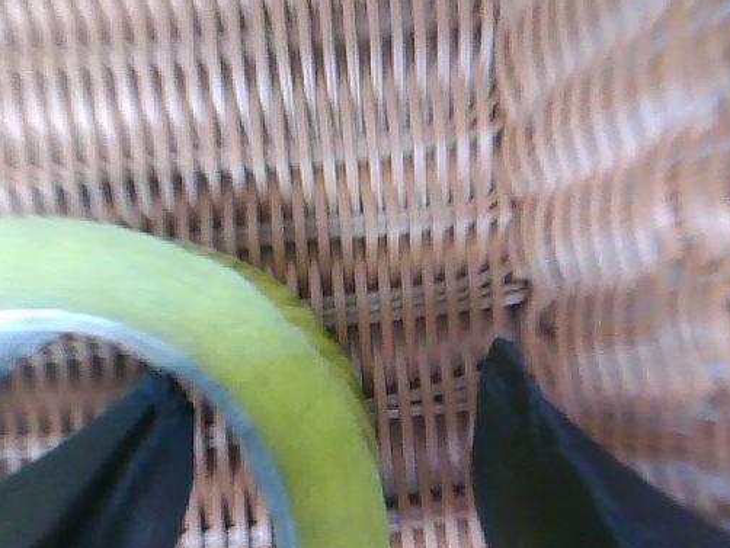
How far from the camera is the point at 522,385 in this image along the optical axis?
0.109 metres

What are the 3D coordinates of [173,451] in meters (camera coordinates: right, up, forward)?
(-0.028, -0.026, 0.104)

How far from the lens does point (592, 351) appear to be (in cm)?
15.2

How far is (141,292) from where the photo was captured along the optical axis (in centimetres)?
11.7

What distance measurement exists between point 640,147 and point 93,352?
0.418 feet

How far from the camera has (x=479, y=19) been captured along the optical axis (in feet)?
0.558

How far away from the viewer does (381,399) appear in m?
0.168

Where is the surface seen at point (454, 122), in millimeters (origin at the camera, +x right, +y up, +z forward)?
(21, 36, 169)

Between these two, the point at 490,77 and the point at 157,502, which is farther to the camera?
the point at 490,77

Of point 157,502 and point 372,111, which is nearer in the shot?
point 157,502

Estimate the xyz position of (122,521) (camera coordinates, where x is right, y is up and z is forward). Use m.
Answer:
(-0.030, -0.030, 0.088)

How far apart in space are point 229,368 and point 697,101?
92 mm

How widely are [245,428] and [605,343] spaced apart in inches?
3.02

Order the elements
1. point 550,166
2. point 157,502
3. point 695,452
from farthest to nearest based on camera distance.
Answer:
point 550,166 → point 695,452 → point 157,502

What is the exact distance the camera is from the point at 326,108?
0.552 feet

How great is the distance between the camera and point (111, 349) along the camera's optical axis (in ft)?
0.550

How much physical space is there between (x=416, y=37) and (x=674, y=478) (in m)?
0.110

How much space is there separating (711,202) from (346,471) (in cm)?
7.7

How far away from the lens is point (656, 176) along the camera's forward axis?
13.4 centimetres

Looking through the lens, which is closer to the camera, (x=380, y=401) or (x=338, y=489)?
(x=338, y=489)

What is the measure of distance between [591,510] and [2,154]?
0.498 feet

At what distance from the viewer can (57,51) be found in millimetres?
169

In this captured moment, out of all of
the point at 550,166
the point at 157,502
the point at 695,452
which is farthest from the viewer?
the point at 550,166
